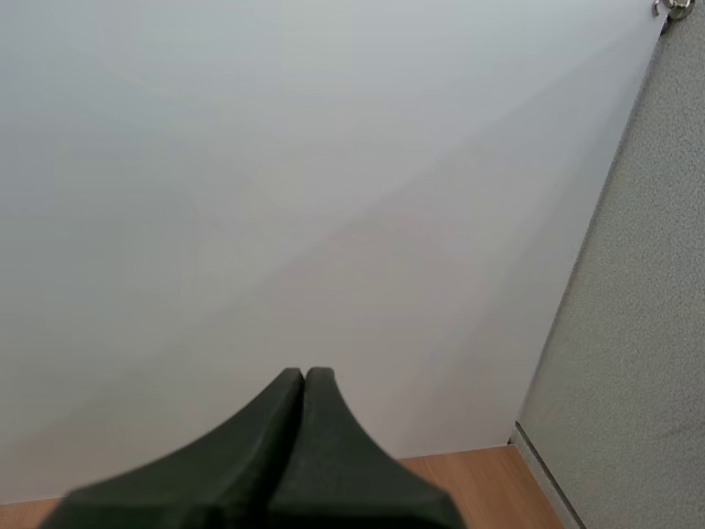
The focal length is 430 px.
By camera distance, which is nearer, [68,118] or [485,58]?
[68,118]

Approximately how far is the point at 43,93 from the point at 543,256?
0.531 meters

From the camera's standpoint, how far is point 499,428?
2.249 feet

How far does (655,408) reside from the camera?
0.451m

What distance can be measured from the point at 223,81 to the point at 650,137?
42.6cm

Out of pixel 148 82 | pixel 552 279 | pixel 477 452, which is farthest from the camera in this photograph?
pixel 477 452

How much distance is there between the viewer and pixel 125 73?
344mm

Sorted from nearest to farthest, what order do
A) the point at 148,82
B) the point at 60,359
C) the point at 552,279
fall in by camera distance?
the point at 148,82 → the point at 60,359 → the point at 552,279

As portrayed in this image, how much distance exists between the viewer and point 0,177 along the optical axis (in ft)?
1.201

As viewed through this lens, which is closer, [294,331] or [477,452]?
[294,331]

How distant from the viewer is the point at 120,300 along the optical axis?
0.446 meters

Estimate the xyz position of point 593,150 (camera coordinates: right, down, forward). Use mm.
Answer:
(259, -129, 461)

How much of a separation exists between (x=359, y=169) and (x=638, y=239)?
12.28 inches

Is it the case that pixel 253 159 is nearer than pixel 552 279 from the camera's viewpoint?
Yes

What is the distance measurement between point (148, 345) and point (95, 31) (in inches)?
12.34

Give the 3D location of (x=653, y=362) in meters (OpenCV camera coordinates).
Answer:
(0.318, 0.099, 0.450)

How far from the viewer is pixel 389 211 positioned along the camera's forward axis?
1.482 feet

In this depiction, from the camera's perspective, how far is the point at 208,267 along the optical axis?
17.56 inches

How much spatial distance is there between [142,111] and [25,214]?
0.483 feet

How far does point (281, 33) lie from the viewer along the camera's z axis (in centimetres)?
35.1

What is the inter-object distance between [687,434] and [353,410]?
379mm

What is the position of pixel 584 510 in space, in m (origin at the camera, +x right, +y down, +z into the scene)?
(0.305, 0.322, 0.562)

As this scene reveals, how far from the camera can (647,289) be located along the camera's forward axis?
0.452 meters
